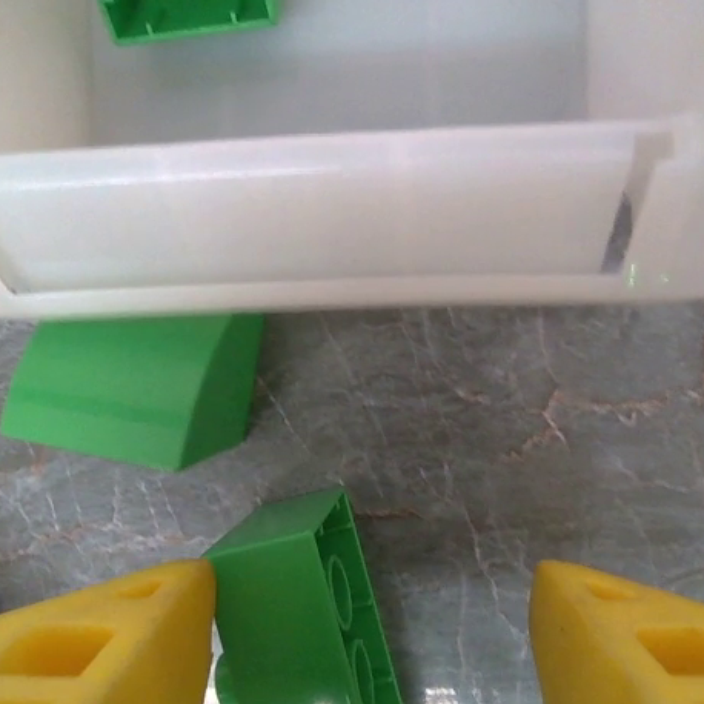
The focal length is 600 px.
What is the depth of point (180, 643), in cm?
7.7
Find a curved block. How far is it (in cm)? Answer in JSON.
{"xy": [137, 385], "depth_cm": 9.7}
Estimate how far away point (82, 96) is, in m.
0.120
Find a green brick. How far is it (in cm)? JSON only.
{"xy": [314, 615], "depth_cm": 9.0}
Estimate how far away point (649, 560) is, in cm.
11.7
